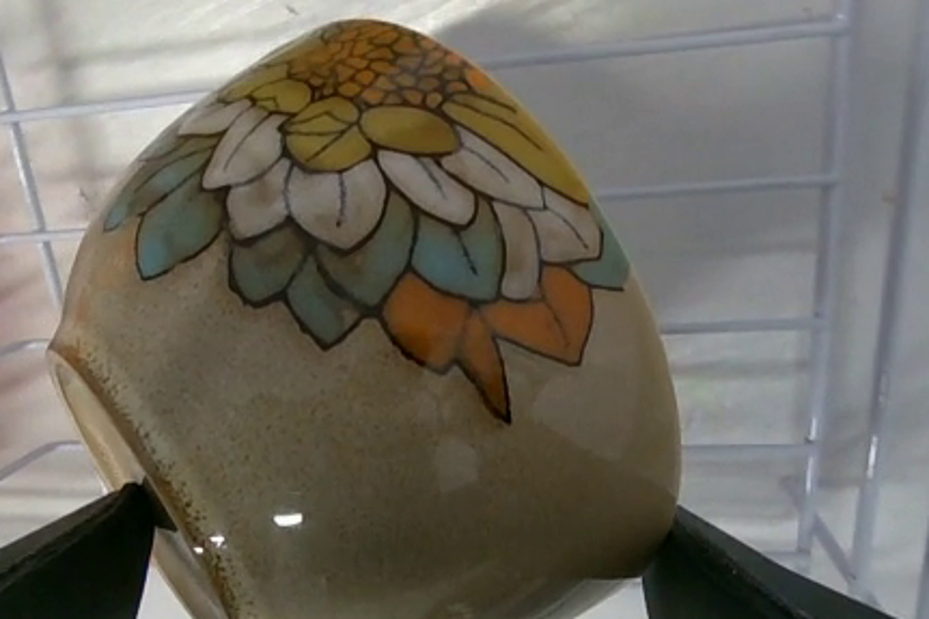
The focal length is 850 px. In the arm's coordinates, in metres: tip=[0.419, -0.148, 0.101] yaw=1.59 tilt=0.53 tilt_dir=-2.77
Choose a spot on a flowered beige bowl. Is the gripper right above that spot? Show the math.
Flowered beige bowl: at (391, 473)
Spot straight below the gripper: (396, 515)
Offset right in the image ≈ 0.010 m
Offset up in the image ≈ 0.028 m
Image right, in the arm's axes = (cos(yaw), sin(yaw)) = (cos(1.59), sin(1.59)) = (-0.019, 1.000)
Image up, in the arm's axes = (-sin(yaw), cos(yaw)) = (-1.000, -0.019)
Move = offset right × image right + offset up × image up = 0.010 × (-0.019, 1.000) + 0.028 × (-1.000, -0.019) = (-0.028, 0.009) m
New position = tip + move = (0.419, -0.148) + (-0.028, 0.009) = (0.391, -0.139) m
Length of the move = √((-0.028)² + 0.009²) = 0.029 m
Lined up (within 0.02 m)? 0.029 ≥ 0.02, so no
